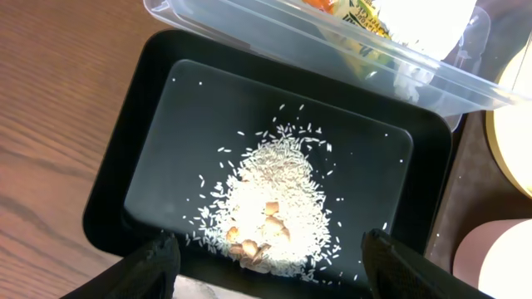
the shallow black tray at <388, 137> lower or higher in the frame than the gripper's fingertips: Higher
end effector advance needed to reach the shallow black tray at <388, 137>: 171 mm
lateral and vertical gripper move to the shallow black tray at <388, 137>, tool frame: Right 118 mm, then down 33 mm
